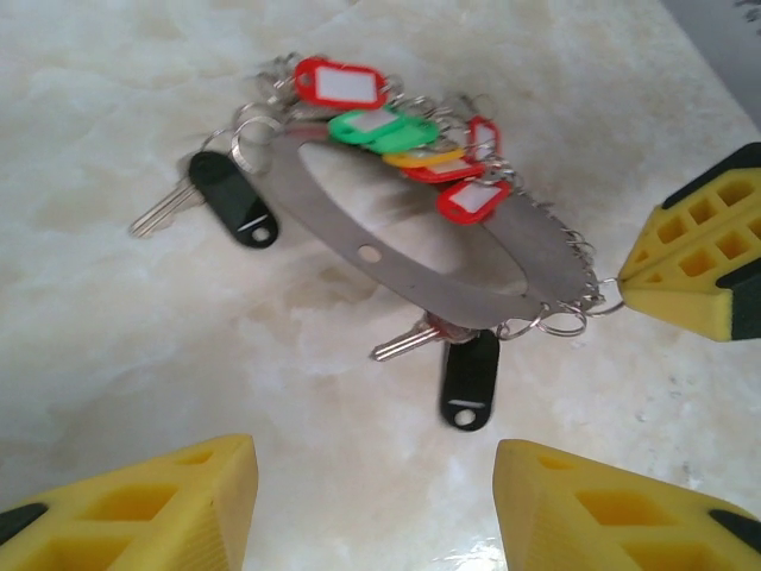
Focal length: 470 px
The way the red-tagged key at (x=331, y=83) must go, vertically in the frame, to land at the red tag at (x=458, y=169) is down.
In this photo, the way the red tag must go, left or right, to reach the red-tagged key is left.
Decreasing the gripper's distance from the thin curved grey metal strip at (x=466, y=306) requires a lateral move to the right.
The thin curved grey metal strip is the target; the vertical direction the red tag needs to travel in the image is down.
